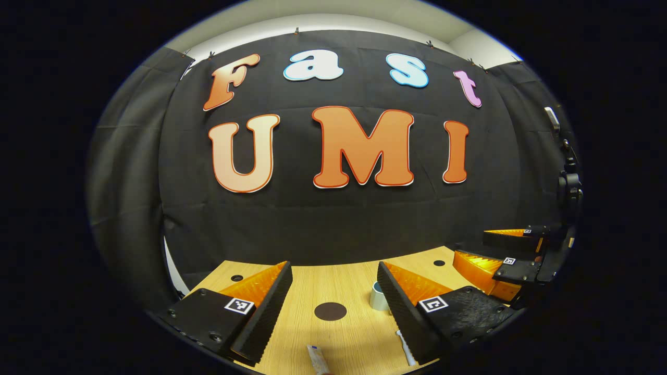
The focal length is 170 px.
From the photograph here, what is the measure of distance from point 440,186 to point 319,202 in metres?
0.550

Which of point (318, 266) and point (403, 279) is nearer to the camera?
point (403, 279)

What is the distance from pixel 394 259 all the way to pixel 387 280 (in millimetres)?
696

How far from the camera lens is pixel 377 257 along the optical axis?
0.683m

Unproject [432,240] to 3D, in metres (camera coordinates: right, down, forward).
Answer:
(0.499, 0.286, 0.698)

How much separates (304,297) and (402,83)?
1.065 meters

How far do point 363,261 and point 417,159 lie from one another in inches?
22.31

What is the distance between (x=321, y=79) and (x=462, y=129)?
73.9 centimetres

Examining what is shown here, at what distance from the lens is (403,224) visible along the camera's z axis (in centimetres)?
66.6

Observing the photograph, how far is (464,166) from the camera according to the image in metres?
0.641

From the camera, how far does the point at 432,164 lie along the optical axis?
2.079 ft

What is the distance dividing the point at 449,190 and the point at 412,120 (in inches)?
16.18

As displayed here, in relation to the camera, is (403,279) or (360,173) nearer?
(403,279)

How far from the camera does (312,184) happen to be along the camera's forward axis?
0.614 metres

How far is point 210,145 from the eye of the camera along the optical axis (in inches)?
22.17

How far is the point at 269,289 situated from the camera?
9.0cm

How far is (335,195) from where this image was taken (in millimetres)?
627

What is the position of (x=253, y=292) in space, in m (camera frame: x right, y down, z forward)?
(-0.053, 0.078, 0.083)

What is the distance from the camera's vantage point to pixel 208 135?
555 millimetres

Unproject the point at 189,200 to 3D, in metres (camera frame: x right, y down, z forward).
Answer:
(-0.688, 0.057, 0.577)

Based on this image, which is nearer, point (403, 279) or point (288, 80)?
point (403, 279)
